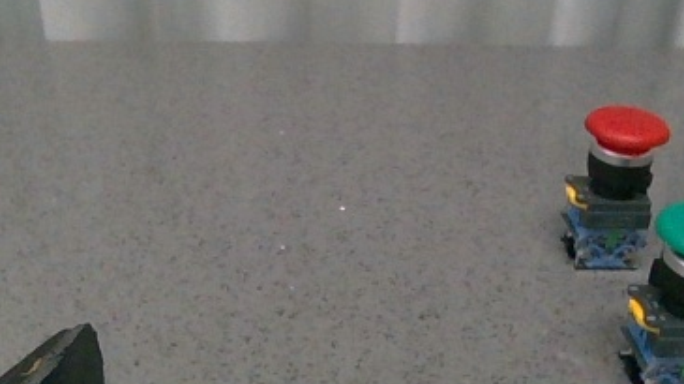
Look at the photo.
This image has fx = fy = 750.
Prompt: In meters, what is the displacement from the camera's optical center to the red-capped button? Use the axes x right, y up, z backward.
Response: [0.138, 0.026, -0.345]

